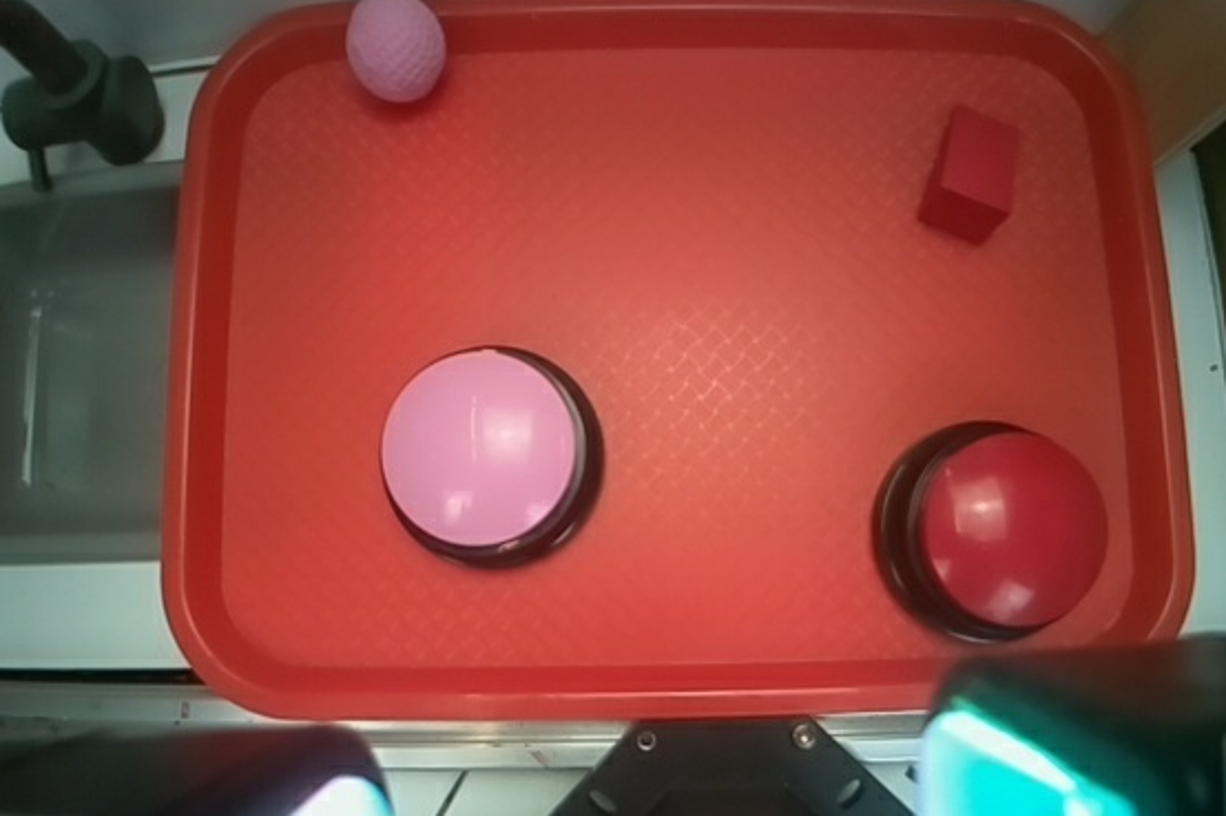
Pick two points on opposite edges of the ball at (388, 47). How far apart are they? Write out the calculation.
Real span ≈ 4.2 cm
Endpoints: (346, 47), (445, 47)
Span in the image = 445 - 346 = 99 px
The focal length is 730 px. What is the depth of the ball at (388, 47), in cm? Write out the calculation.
Distance from the camera = focal length * real span / span in the image = 730 * 4.2 / 99 = 31.0 cm
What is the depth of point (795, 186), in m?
0.31
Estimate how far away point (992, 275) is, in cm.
30.7
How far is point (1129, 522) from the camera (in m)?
0.30
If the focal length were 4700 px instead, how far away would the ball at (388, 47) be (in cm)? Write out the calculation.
Distance from the camera = focal length * real span / span in the image = 4700 * 4.2 / 99 = 199.4 cm
